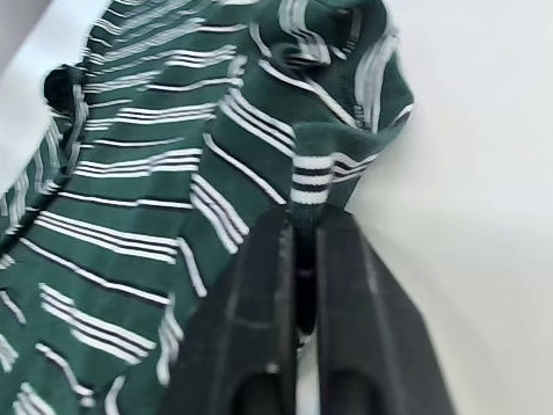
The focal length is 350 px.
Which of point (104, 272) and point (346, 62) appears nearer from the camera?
point (346, 62)

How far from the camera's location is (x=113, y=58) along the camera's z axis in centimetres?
33.6

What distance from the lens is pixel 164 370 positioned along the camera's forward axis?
140mm

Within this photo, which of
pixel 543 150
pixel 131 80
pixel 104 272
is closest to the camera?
pixel 543 150

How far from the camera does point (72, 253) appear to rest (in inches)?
8.76

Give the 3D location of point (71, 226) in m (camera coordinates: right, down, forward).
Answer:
(-0.135, 0.013, 0.240)

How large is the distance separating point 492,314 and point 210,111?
0.166 metres

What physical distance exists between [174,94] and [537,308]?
0.733 feet

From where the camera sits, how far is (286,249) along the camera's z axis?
0.236ft

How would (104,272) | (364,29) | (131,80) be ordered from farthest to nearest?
(131,80) > (104,272) > (364,29)

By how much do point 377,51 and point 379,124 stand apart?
0.029m

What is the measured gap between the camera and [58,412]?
16.9cm

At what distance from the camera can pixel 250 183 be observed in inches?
5.22

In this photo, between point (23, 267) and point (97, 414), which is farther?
point (23, 267)

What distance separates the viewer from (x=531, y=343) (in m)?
0.082

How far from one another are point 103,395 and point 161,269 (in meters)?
0.058

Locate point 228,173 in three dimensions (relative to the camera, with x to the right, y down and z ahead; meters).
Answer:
(-0.019, -0.014, 0.141)

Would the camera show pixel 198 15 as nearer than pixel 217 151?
No

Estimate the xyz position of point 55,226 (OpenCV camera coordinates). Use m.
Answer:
(-0.155, 0.013, 0.257)

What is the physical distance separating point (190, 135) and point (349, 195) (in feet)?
0.376

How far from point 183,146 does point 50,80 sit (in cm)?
24.1

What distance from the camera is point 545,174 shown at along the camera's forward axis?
0.094 meters

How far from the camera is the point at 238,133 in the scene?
0.141 m
